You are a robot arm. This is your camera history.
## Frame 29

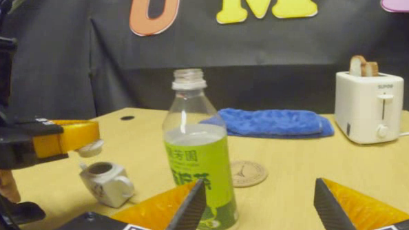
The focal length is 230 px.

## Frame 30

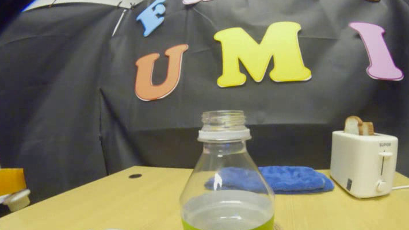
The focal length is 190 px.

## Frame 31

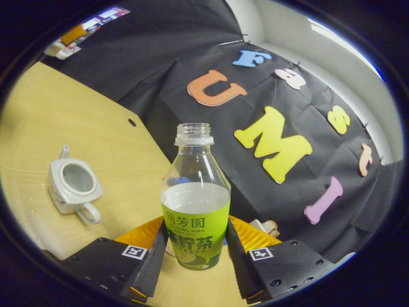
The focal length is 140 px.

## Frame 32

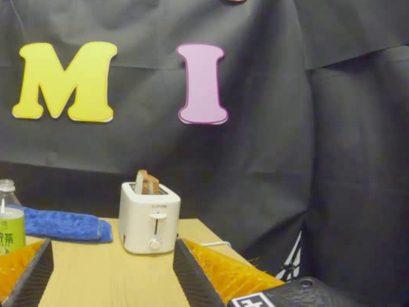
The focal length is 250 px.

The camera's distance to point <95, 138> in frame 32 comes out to 28.4 in.
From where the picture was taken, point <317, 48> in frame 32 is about 28.2 in away.
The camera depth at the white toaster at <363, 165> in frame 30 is 10.8 in.
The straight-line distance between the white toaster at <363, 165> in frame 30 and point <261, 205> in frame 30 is 14.2 in.
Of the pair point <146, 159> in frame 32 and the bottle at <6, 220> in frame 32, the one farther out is point <146, 159> in frame 32.
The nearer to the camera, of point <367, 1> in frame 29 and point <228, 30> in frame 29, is point <367, 1> in frame 29.
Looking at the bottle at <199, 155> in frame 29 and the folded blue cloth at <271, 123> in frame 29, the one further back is the folded blue cloth.
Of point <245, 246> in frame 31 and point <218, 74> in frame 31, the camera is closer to point <245, 246> in frame 31.
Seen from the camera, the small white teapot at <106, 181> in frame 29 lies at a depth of 10.8 in.
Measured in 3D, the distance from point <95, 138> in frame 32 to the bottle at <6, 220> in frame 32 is 18.4 in.
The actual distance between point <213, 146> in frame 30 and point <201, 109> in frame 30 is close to 26.4 in.
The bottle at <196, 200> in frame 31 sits 3.7 in from the camera.
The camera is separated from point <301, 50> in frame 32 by 30.9 in.
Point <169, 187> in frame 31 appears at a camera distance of 3.9 in.
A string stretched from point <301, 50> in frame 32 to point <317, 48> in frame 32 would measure 3.1 in.
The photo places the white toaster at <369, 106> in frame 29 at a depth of 13.7 in.
